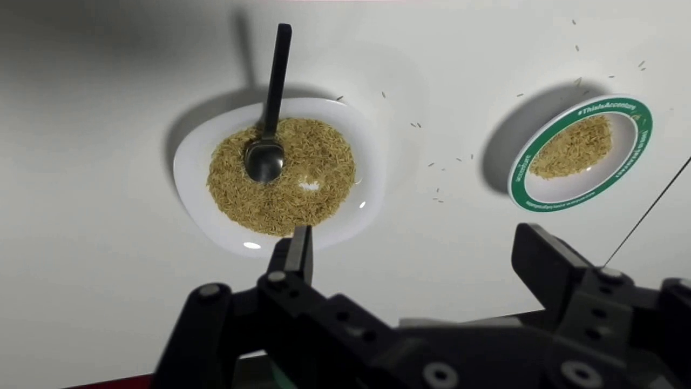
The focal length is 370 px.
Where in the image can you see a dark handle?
(276, 81)

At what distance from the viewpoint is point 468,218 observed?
1.754 feet

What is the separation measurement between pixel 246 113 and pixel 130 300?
36.3cm

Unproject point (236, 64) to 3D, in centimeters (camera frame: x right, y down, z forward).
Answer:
(-9.3, -11.7, 33.3)

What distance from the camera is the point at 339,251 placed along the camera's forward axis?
535mm

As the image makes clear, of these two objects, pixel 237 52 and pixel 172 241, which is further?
pixel 172 241

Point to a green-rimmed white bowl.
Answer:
(521,186)

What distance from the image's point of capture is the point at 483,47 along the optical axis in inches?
14.32

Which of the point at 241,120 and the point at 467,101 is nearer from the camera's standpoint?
the point at 241,120

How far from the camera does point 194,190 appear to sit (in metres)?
0.38

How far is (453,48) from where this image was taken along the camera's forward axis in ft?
1.18

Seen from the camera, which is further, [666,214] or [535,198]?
[666,214]

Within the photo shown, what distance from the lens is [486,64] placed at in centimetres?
37.6

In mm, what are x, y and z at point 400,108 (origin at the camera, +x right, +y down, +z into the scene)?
(64, -91, 394)

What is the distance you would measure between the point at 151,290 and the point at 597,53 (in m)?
0.62

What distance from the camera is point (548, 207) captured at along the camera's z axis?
1.596 ft

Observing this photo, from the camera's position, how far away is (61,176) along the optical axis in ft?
1.23

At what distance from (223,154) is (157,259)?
0.663ft

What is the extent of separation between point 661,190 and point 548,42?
15.10 inches
